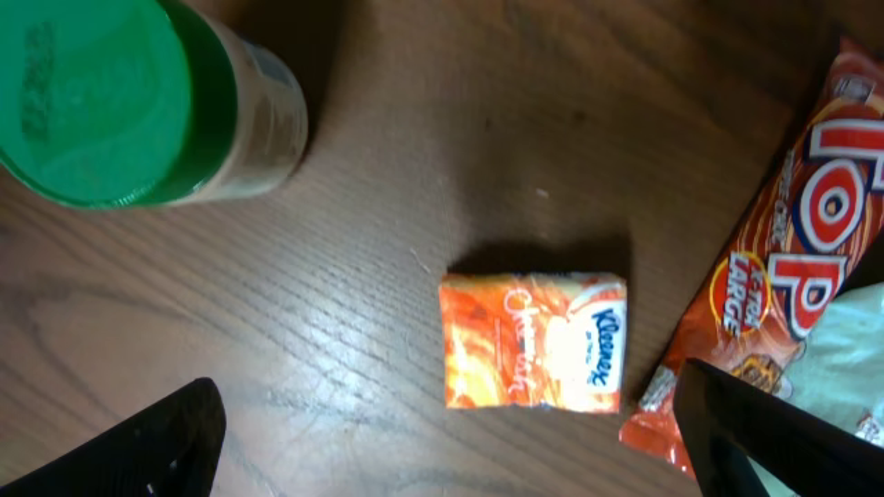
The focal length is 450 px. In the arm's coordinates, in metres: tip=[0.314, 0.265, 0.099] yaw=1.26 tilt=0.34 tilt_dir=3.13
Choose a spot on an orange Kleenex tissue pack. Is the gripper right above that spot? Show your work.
Orange Kleenex tissue pack: pixel (535, 325)
Spot straight below the gripper: (459, 316)
Error right in the picture ~ 0.028 m
Error up in the picture ~ -0.003 m
Picture right, in the arm's axes = (cos(yaw), sin(yaw)) = (cos(1.26), sin(1.26)) = (0.306, 0.952)
Picture up, in the arm's axes = (-sin(yaw), cos(yaw)) = (-0.952, 0.306)
Move = error right * picture right + error up * picture up = 0.028 * (0.306, 0.952) + (-0.003) * (-0.952, 0.306) = (0.011, 0.026) m
Target = tip + move = (0.314, 0.265) + (0.011, 0.026) = (0.325, 0.291) m
Length of the move = sqrt(0.011**2 + 0.026**2) = 0.028 m
Lined up (within 0.02 m)? 0.028 >= 0.02, so no
